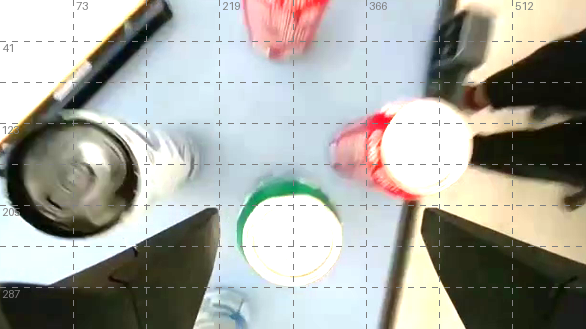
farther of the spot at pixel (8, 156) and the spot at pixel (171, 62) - the spot at pixel (171, 62)
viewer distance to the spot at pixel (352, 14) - 0.305 metres
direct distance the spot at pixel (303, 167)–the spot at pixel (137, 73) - 0.175 metres
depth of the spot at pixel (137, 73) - 0.278 metres
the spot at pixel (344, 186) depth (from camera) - 0.305 metres
